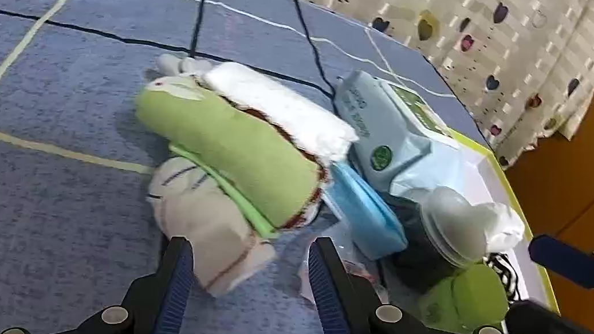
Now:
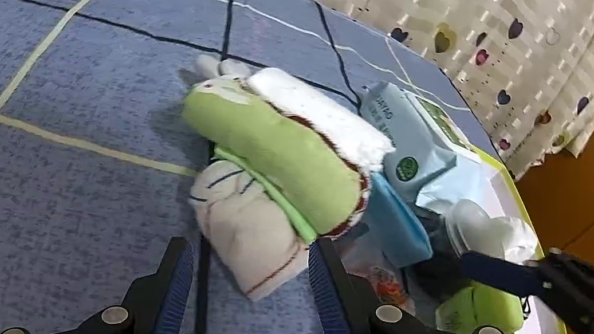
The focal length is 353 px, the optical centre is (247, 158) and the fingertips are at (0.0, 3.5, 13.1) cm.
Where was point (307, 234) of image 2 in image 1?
[263, 227]
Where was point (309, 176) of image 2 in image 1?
[262, 168]
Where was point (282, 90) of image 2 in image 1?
[239, 84]
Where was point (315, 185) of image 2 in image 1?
[269, 178]
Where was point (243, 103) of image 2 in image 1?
[194, 98]
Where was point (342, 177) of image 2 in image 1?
[298, 168]
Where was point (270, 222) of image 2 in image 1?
[224, 217]
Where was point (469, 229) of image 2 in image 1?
[446, 217]
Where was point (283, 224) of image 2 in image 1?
[237, 218]
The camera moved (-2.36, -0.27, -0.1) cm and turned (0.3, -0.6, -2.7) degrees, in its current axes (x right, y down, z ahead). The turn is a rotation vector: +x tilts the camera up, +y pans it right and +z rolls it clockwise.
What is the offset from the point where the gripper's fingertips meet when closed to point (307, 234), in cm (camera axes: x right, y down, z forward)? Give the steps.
In image 1: (263, 227)
Lens distortion: small
Without the rotation = (263, 227) rotated by (-0.3, 0.6, 2.7) degrees = (263, 230)
Shift in x = 263 - 307 = -44 px
Pixels from centre = 263 - 247 = 16 px
Depth = (focal length * move right - pixels from centre * move ahead) / shift = (353 * (-2.36) - 16 * (-0.1)) / (-44) = (-833.08 - (-1.6)) / (-44) = -831.48 / (-44) = 18.9 cm
Right of the camera: about 3.3 cm
Down from the camera: about 4.2 cm
Offset = (right, down, depth) - fingertips = (3.3, 4.2, 18.9) - (0.0, 3.5, 13.1) = (3.3, 0.7, 5.8) cm
Would the fingertips close on that exact spot? no
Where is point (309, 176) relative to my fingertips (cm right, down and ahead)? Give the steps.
In image 1: (262, 168)
Lens distortion: small
Without the rotation = (262, 168) rotated by (-0.3, 0.6, 2.7) degrees = (265, 171)
Shift in x = 265 - 309 = -44 px
Pixels from centre = 265 - 247 = 18 px
Depth = (focal length * move right - pixels from centre * move ahead) / shift = (353 * (-2.36) - 18 * (-0.1)) / (-44) = (-833.08 - (-1.8)) / (-44) = -831.28 / (-44) = 18.9 cm
Right of the camera = (x - centre x) * depth / focal length = (309 - 247) * 18.9 / 353 = 3.3 cm
Down from the camera = (y - centre y) * depth / focal length = (176 - 158) * 18.9 / 353 = 1.0 cm
Offset = (right, down, depth) - fingertips = (3.3, 1.0, 18.9) - (0.0, 3.5, 13.1) = (3.3, -2.5, 5.8) cm
Would the fingertips close on that exact spot? no
